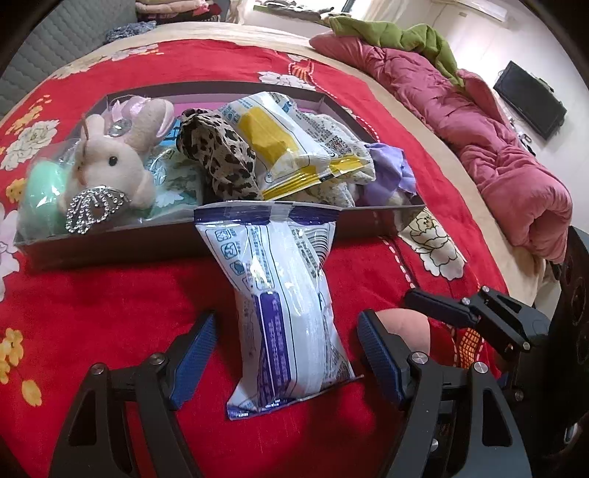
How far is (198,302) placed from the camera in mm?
114

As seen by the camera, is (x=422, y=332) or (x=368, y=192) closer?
(x=422, y=332)

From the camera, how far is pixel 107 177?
0.244 feet

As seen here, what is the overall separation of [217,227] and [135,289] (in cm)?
6.3

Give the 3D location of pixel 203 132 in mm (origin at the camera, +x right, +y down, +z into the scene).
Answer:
(-45, -62, 99)

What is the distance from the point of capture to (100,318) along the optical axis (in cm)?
8.8

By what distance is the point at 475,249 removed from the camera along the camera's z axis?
0.24 metres

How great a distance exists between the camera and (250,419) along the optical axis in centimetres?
9.2

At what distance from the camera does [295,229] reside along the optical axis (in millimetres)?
119

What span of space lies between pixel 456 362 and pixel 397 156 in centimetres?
18.3

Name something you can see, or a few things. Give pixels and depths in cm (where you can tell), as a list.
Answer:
- bedspread (92,313)
- white packet (284,305): 8.9 cm
- pink quilt (497,147)

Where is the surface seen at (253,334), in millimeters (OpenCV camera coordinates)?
(-16, 36, 94)

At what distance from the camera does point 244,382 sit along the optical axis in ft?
0.33

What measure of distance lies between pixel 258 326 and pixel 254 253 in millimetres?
31

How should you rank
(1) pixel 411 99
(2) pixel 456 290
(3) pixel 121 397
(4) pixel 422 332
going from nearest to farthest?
(3) pixel 121 397 → (4) pixel 422 332 → (2) pixel 456 290 → (1) pixel 411 99

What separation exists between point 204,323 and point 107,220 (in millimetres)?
65

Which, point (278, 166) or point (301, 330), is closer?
point (301, 330)

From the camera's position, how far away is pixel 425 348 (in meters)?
0.11
